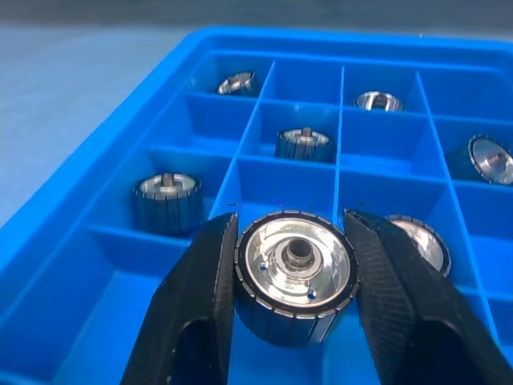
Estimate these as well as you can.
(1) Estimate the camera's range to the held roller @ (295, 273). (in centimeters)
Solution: 8.9
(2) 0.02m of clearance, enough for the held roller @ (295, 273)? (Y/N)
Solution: N
